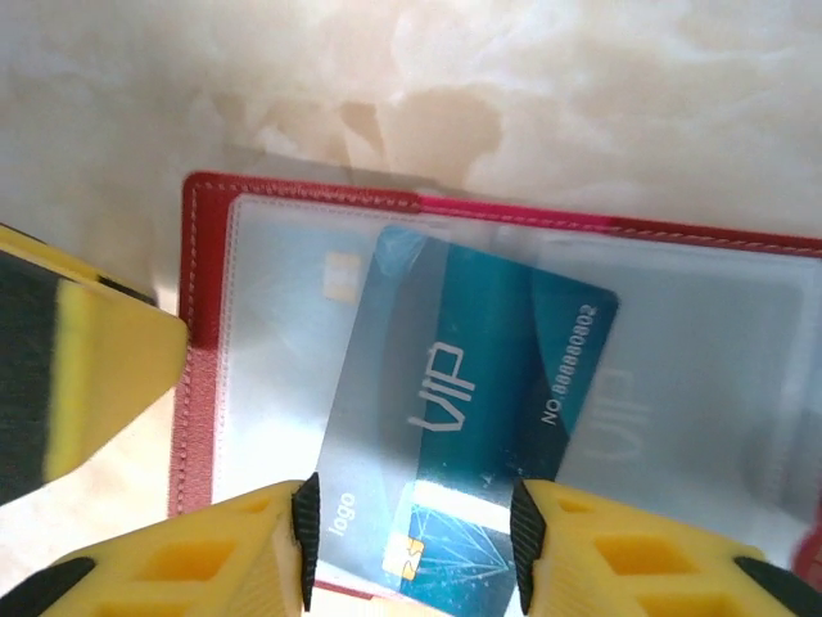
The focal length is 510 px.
For a straight-on approach to the blue plastic credit card at (463,373), shift the end effector 11 millimetres right and 10 millimetres up.
In the photo, the open red folding card holder at (199,387) is found to the left of the gripper.
The forward offset of the open red folding card holder at (199,387) from the gripper's fingertips along the gripper's pointing direction is 42 millimetres.
